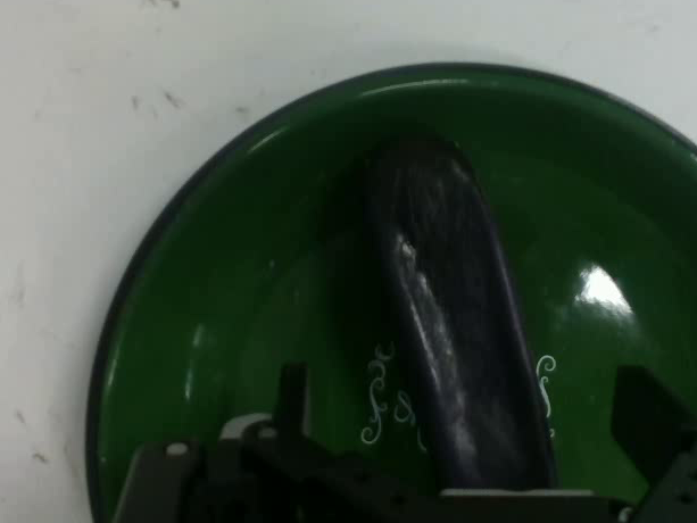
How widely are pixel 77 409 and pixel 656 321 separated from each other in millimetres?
199

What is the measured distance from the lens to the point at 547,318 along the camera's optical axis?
242 millimetres

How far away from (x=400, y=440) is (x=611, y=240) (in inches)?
4.03

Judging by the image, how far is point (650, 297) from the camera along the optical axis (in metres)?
0.24

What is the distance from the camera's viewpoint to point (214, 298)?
23.0cm

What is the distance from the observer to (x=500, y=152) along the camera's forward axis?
24.3 centimetres

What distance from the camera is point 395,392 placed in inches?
9.10

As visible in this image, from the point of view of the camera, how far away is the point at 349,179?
23.2 cm

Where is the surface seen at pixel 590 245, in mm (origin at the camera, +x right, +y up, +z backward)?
(86, 6, -245)

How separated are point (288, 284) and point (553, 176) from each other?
101mm

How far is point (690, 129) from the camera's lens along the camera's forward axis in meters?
0.25

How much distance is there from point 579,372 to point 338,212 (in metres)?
0.10

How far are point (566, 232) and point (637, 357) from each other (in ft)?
0.16

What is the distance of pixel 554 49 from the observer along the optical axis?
0.813 ft

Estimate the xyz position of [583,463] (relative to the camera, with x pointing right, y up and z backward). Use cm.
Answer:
(8.0, -6.9, -23.8)

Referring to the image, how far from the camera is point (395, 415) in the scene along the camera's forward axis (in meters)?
0.23

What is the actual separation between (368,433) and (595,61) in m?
0.15

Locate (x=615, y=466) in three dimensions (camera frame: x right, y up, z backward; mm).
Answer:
(91, -70, -238)
